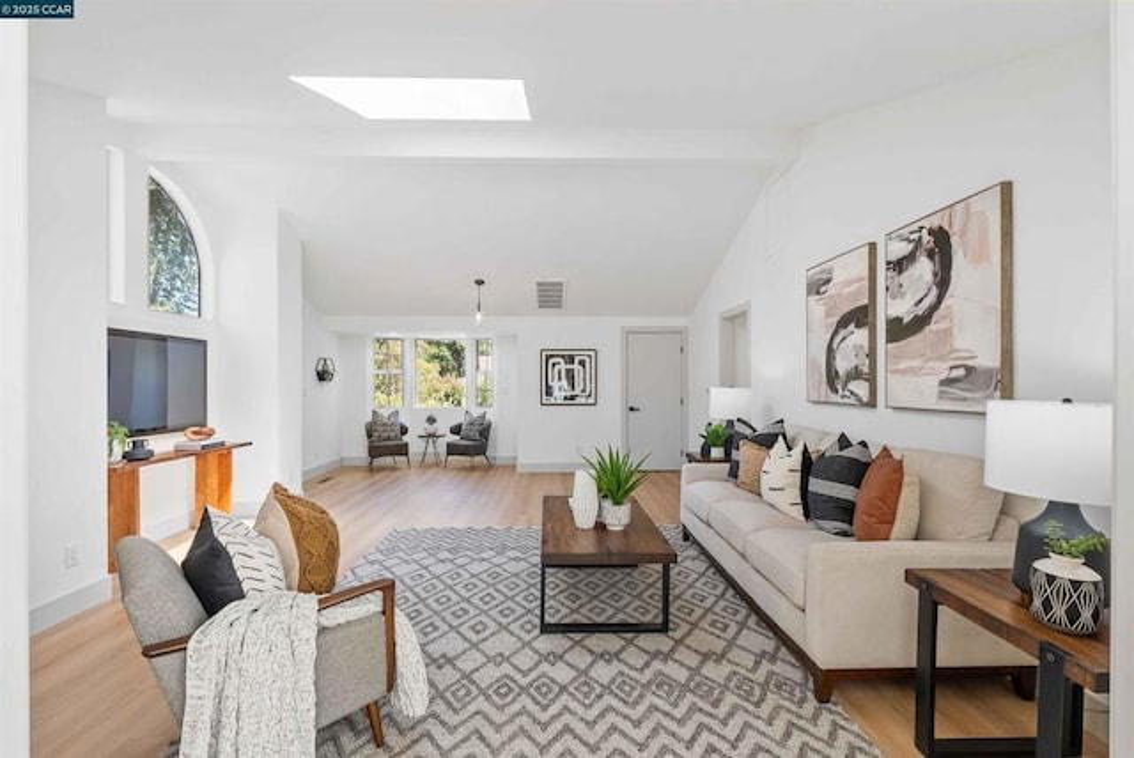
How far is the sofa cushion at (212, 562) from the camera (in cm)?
170.1
